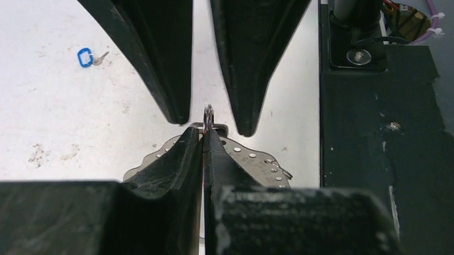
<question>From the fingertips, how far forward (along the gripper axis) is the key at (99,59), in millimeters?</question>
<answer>262 mm</answer>
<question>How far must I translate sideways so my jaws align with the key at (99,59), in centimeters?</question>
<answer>left 18.3 cm</answer>
